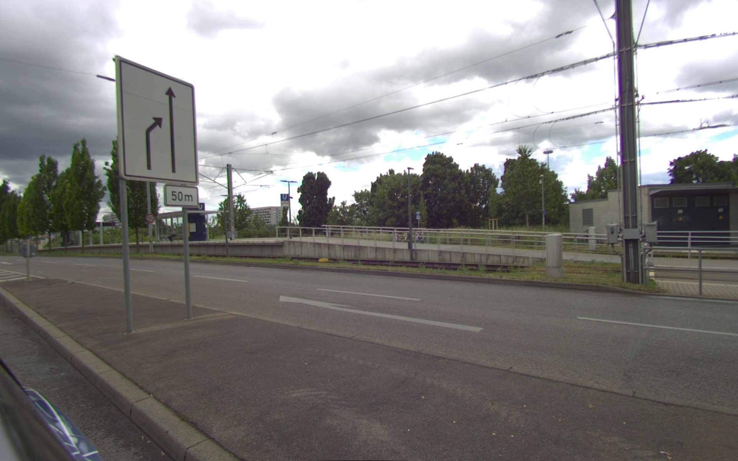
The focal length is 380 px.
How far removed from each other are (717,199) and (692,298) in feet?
76.0

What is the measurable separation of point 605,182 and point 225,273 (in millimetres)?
42605

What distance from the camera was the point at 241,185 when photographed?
3385 centimetres

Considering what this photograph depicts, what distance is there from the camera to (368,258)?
21.6 metres

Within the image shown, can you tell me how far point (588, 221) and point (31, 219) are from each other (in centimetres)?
5360

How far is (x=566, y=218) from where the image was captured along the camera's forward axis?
123 ft

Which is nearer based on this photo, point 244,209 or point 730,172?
point 730,172

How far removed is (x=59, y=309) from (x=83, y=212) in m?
33.2

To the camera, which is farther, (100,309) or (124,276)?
(124,276)

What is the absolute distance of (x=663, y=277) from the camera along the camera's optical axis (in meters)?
11.2

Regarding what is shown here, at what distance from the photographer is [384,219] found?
4616 centimetres

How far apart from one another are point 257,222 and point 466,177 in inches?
1115

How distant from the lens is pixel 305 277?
1259 centimetres

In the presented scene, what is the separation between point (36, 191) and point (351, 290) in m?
45.9

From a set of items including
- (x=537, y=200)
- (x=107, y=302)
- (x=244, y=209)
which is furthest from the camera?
(x=244, y=209)

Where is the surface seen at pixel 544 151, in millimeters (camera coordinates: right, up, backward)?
(28919, 12041, -61346)

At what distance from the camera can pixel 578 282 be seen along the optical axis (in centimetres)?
923

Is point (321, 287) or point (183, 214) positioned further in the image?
point (183, 214)

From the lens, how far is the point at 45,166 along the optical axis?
136ft

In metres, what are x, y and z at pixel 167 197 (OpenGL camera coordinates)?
(-2.95, 0.46, -5.78)

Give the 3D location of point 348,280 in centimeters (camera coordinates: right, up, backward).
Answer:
(-46, -150, -1155)

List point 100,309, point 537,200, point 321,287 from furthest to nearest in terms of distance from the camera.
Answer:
point 537,200 → point 321,287 → point 100,309

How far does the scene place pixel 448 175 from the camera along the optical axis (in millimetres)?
45510
